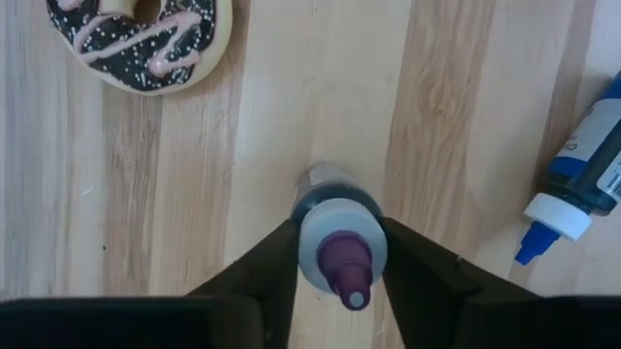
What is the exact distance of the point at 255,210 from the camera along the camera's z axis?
7.58 inches

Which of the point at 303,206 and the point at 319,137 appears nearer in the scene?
the point at 303,206

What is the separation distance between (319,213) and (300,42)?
0.127 m

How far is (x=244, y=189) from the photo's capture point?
0.626 ft

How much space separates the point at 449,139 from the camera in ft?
0.629

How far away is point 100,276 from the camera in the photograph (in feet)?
0.636

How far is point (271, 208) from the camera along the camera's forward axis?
193 millimetres

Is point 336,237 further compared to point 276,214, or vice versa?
point 276,214

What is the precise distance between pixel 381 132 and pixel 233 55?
98mm

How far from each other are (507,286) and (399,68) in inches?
5.99

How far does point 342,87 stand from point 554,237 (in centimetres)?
14.3

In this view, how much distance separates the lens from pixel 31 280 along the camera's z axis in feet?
0.631

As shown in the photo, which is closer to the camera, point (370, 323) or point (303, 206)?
point (303, 206)

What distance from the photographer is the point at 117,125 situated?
18.4cm

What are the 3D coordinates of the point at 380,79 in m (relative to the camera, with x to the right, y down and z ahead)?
(0.040, -0.058, 0.186)

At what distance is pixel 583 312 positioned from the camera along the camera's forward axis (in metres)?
0.035

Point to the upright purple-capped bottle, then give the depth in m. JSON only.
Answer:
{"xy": [340, 246], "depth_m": 0.085}

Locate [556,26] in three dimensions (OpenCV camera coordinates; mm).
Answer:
(146, -91, 186)
